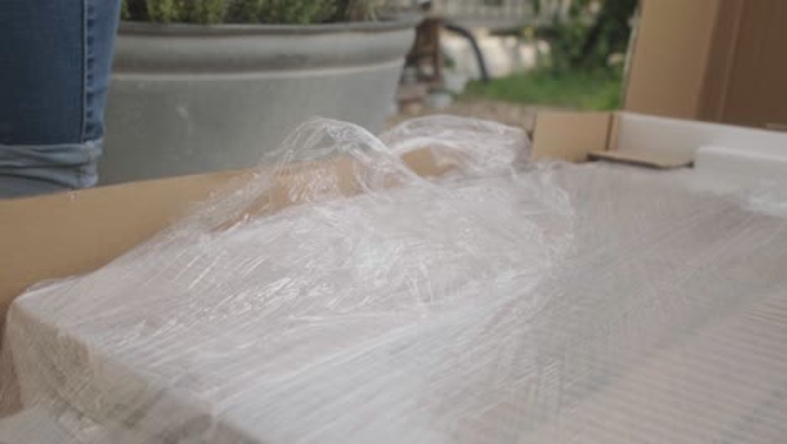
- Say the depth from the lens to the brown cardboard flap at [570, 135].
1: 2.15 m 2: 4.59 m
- 1
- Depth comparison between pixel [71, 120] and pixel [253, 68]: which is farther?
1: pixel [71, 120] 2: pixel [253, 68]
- 2
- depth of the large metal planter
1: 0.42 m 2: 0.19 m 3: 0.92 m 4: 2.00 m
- 4
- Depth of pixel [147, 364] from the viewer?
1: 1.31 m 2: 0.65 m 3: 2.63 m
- 1
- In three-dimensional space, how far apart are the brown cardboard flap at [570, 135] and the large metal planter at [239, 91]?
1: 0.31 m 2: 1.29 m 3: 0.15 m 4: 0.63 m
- 4
